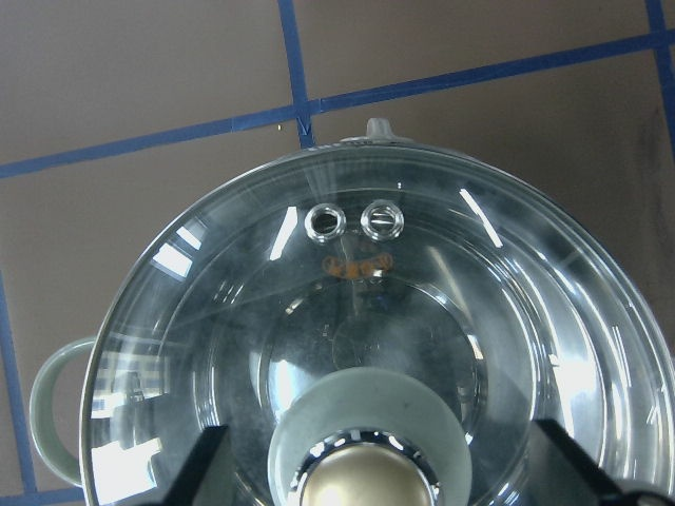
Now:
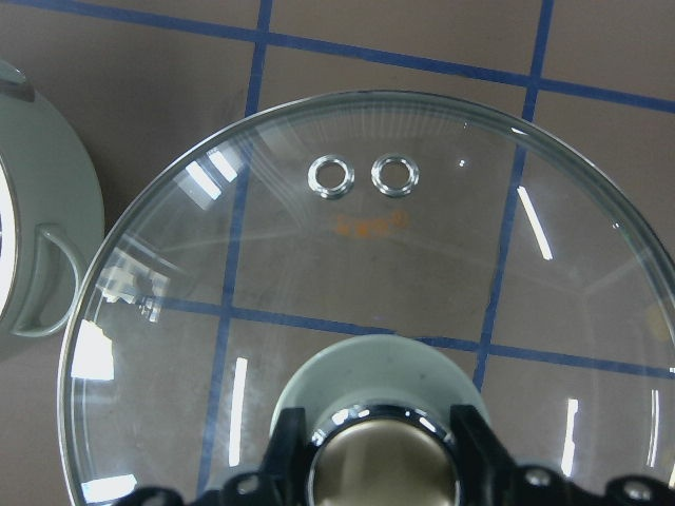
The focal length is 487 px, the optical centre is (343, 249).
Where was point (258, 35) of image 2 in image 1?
[655, 38]
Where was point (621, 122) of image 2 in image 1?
out of view
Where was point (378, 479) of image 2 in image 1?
moved
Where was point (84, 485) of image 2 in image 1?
out of view
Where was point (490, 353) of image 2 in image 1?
out of view
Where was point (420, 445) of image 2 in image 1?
on the gripper
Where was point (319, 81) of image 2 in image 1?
out of view
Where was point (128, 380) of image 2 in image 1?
out of view
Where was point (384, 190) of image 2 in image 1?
moved
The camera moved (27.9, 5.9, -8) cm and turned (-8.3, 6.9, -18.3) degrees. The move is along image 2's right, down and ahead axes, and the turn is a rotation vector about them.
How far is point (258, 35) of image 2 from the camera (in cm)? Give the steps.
Same point in image 1: (655, 38)
Lens distortion: small
With the camera's turn undone = (655, 38) rotated by (8.3, -6.9, 18.3) degrees = (653, 71)
Parallax in x = 653 - 258 = 395 px
Pixels from centre = 653 - 343 = 310 px
Depth = (focal length * move right - pixels from centre * move ahead) / parallax = (487 * 27.9 - 310 * (-8)) / 395 = (13587.3 - (-2480)) / 395 = 16067.3 / 395 = 40.7 cm
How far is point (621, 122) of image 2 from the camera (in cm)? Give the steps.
Same point in image 1: out of view, so can't triangulate
Estimated depth: about 42.2 cm
